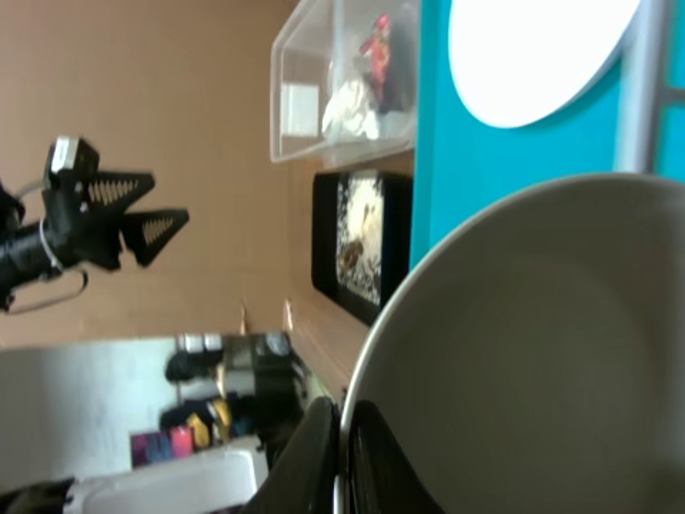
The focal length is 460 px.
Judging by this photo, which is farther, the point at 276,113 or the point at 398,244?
the point at 276,113

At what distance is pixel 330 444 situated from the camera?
75 millimetres

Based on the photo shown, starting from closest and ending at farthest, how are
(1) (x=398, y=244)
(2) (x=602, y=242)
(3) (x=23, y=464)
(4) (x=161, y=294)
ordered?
(2) (x=602, y=242) → (1) (x=398, y=244) → (4) (x=161, y=294) → (3) (x=23, y=464)

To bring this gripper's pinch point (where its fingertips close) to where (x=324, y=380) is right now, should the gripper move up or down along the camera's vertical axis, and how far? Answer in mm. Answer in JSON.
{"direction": "down", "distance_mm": 187}

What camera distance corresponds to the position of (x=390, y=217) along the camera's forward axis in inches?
20.58

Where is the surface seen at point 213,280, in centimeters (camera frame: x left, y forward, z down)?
(29.4, 105.4, 5.4)

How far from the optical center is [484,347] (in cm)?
12.4

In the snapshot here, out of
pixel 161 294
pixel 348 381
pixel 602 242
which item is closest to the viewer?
pixel 602 242

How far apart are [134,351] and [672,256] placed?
11.909 ft

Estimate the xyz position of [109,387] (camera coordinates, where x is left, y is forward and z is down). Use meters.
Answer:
(1.647, 3.254, 0.922)

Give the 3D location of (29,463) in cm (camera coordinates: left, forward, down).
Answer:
(210.1, 308.0, 138.4)

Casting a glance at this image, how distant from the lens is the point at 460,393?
12.4cm

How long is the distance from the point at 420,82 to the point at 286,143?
332 millimetres

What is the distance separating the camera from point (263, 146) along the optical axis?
1075 mm

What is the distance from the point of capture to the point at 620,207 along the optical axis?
4.48 inches

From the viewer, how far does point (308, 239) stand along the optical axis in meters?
0.930

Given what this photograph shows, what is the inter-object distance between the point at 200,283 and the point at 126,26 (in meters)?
0.561

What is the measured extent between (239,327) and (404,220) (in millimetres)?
679

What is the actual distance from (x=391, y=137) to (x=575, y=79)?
0.240 meters

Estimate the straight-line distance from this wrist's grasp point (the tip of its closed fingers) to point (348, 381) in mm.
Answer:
646

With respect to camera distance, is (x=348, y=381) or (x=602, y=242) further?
(x=348, y=381)

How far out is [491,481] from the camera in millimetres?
130

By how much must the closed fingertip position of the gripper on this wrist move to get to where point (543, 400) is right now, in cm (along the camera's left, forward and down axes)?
(-5.7, 3.5, 0.6)

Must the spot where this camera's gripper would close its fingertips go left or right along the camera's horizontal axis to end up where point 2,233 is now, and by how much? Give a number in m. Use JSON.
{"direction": "left", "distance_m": 0.326}

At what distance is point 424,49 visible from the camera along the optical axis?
461 mm

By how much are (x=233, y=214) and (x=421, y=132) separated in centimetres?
67.5

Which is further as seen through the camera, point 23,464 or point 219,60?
point 23,464
